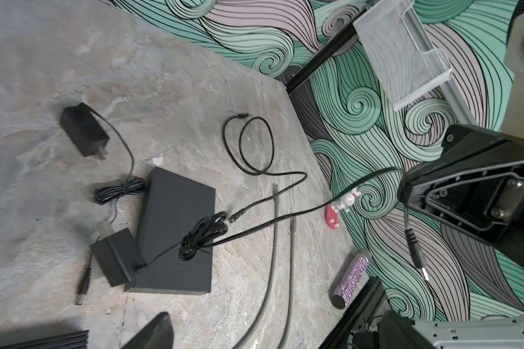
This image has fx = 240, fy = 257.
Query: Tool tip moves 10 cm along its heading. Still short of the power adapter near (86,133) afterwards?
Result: yes
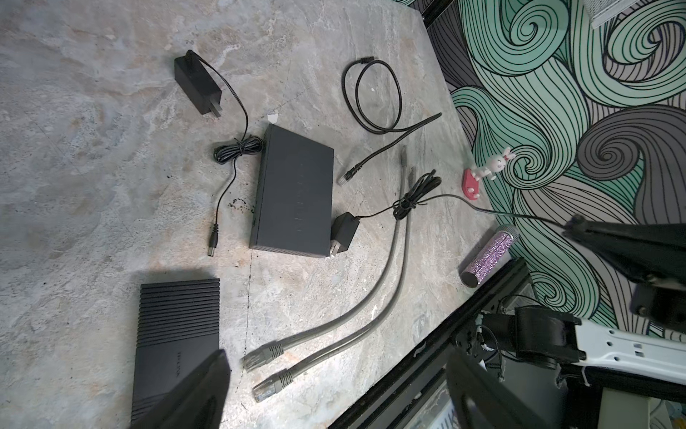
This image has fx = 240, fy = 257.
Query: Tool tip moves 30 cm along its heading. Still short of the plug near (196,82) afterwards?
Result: no
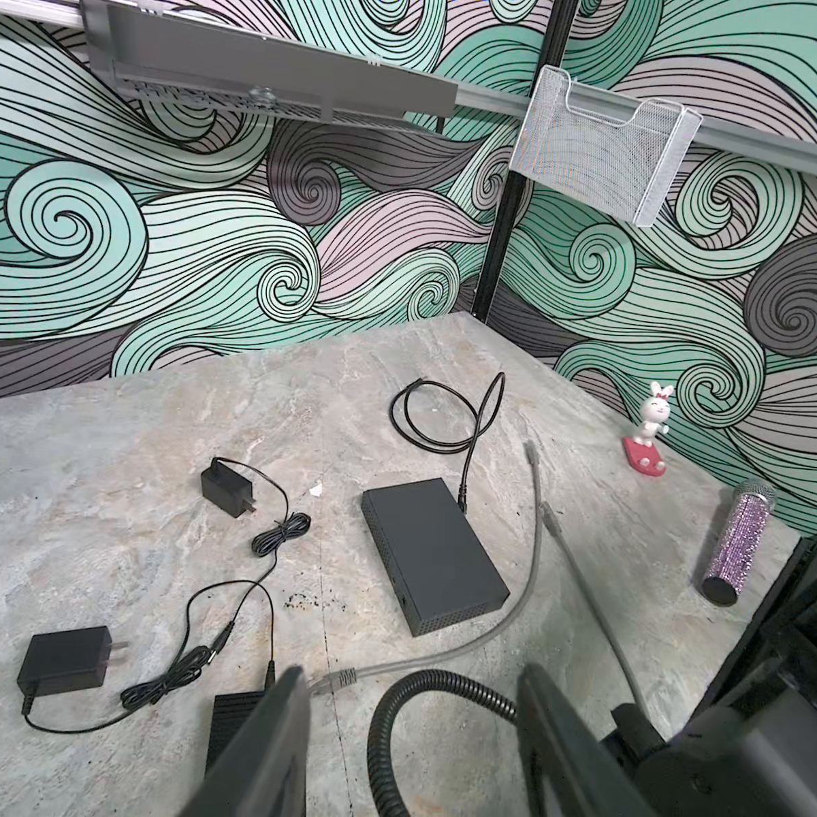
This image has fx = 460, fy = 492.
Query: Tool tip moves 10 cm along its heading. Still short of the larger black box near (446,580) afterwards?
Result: yes
